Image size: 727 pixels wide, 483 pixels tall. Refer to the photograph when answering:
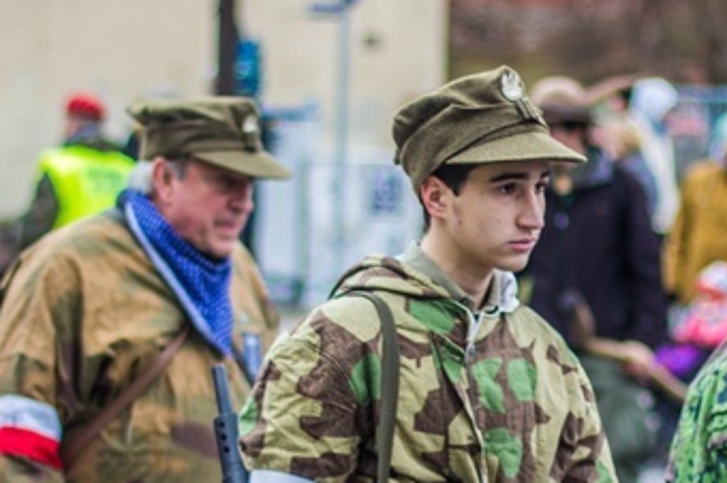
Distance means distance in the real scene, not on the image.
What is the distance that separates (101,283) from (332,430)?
1.67m

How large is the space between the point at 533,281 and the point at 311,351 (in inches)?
232

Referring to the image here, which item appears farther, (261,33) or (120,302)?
(261,33)

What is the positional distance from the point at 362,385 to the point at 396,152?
21.0 inches

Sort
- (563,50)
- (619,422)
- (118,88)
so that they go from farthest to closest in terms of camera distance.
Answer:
(563,50)
(118,88)
(619,422)

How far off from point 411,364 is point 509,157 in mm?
400

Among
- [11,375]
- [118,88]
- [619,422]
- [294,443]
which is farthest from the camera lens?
[118,88]

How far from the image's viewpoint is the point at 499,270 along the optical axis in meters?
4.26

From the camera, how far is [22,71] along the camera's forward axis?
80.7 feet

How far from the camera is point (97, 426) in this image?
18.1ft

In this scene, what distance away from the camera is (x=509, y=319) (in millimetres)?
4286

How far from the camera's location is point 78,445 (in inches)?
218

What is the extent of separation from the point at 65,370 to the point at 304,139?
16.1 metres

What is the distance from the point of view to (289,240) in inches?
830

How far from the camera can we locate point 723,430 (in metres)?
4.62

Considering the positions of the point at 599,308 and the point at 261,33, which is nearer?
the point at 599,308

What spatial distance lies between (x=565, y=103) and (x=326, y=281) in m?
11.1

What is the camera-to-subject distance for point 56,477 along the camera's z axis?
5.46 m

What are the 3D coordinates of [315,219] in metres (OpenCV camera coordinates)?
(-0.43, -0.20, 21.04)

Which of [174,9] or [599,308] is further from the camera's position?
[174,9]

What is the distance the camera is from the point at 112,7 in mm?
25540

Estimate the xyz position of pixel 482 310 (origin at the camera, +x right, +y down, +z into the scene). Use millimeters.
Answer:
(213, 125, 4218)

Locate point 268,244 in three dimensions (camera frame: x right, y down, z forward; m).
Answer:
(-0.85, 0.03, 21.10)
